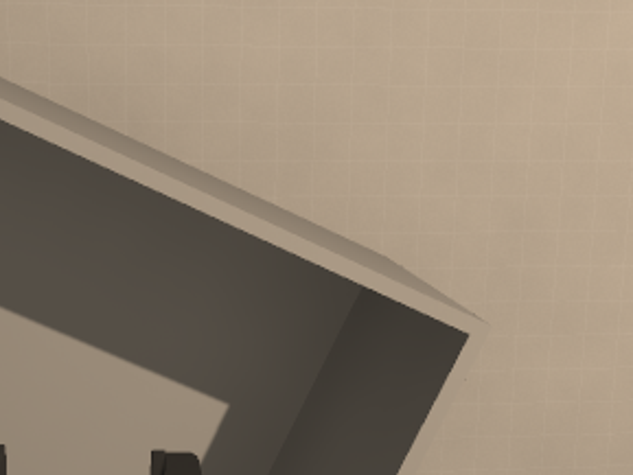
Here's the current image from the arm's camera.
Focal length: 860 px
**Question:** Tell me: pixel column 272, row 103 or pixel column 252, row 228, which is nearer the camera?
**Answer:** Pixel column 252, row 228 is closest.

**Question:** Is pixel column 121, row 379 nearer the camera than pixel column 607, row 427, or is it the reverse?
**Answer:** Pretty sure it's pixel column 121, row 379.

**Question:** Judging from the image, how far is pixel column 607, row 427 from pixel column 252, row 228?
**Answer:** I'd say 151 mm.

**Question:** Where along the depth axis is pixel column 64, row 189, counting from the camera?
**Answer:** Depth: 214 mm.

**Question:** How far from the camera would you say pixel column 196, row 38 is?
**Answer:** About 217 mm from the camera.

